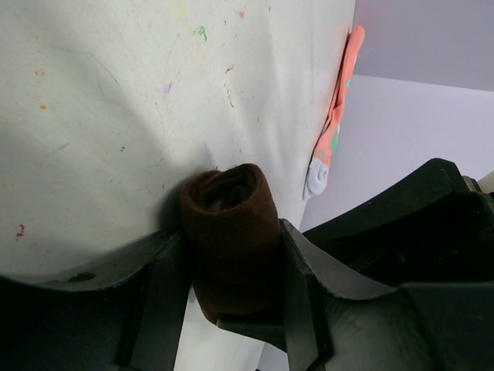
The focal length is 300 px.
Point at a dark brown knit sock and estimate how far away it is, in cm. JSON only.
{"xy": [232, 228], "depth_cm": 11.6}
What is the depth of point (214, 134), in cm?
15.3
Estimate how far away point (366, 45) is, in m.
0.670
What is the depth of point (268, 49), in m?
0.195
